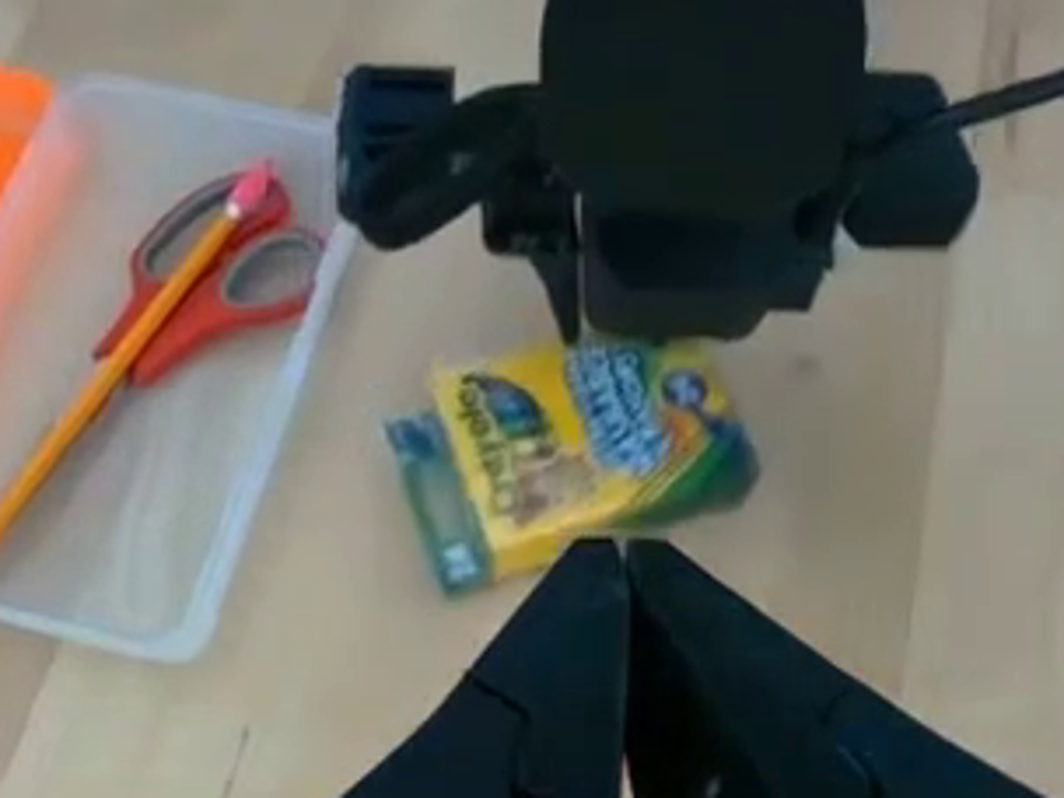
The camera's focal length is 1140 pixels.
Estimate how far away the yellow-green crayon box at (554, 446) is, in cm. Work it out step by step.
Physical size ≈ 12.1 cm
Endpoints: (407, 494), (723, 392)
Size in pixels = √((723 − 407)² + (494 − 392)²) = 332 px
Distance from the camera = focal length × physical size / size in pixels = 1140 × 12.1 / 332 = 41.5 cm
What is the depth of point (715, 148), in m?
0.225
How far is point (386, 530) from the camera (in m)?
0.409
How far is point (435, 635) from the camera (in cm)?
39.1
